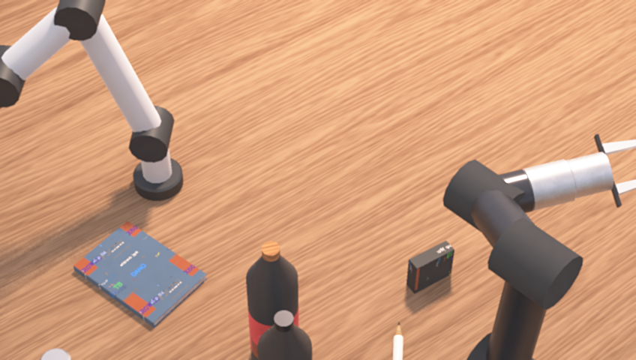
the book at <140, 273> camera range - 2.22m
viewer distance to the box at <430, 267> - 2.17m
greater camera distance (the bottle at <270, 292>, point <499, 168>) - Point <499, 168>
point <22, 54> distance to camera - 2.05m
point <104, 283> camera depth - 2.20m
